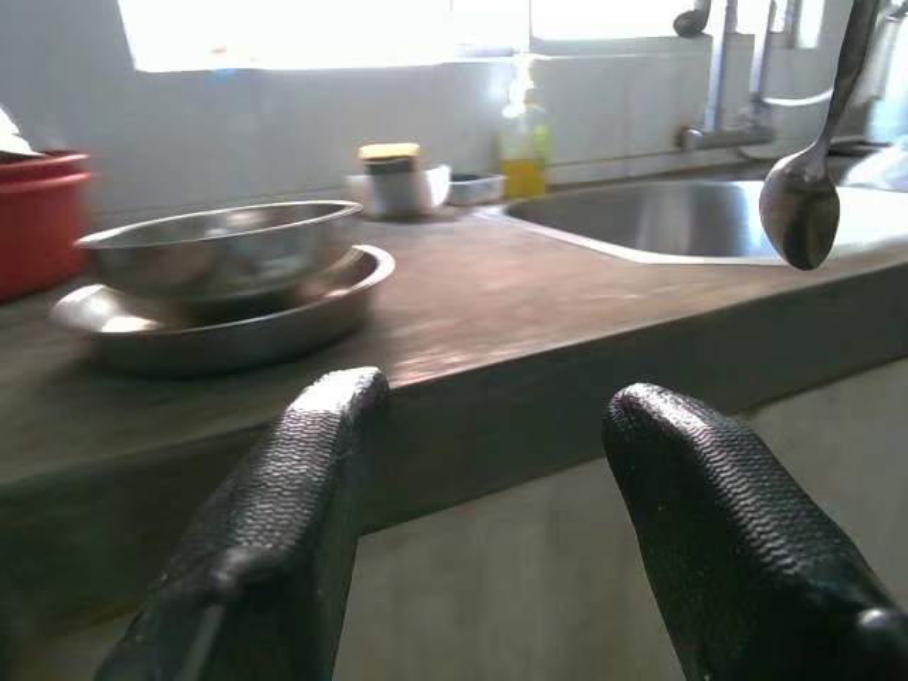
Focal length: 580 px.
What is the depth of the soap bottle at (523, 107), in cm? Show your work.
True size ~ 18.5 cm
Endpoints: (523, 56), (523, 197)
Size in pixels = 197 - 56 = 141 px
Distance = focal length * true size / size in pixels = 580 * 18.5 / 141 = 76.1 cm
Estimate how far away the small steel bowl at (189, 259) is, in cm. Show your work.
True size ~ 12.2 cm
Endpoints: (94, 271), (352, 240)
Size in pixels = sqrt((352 - 94)**2 + (271 - 240)**2) = 260 px
Distance = focal length * true size / size in pixels = 580 * 12.2 / 260 = 27.2 cm
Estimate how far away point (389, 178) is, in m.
0.669
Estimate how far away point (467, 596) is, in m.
0.326
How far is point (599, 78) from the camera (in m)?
0.880
